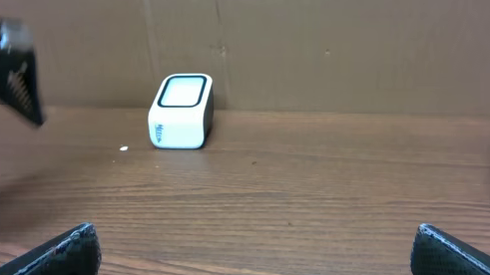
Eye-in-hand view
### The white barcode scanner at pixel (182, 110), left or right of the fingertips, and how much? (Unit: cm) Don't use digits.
left twelve centimetres

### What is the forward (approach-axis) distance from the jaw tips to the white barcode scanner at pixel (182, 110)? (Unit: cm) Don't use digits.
forty centimetres

